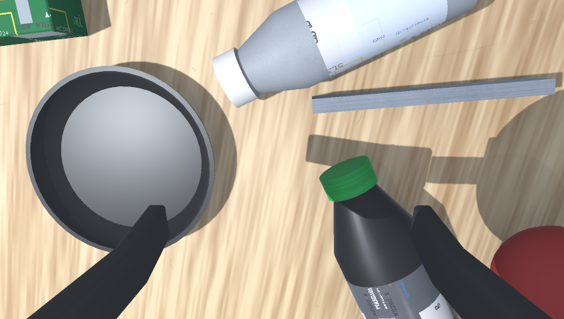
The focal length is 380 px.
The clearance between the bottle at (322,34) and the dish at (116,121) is 0.024 m.
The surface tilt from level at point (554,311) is 37°.
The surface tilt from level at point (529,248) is 78°.
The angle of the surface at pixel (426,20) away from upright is 39°.
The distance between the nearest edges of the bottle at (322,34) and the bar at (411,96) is 0.006 m.
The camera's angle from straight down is 14°.
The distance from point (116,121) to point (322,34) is 0.142 m.
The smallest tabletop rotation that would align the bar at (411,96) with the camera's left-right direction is 5°.
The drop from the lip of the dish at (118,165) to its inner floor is 0.016 m.
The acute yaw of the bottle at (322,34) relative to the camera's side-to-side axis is 26°.
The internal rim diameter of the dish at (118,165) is 0.112 m.
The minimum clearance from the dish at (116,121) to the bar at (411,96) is 0.062 m.
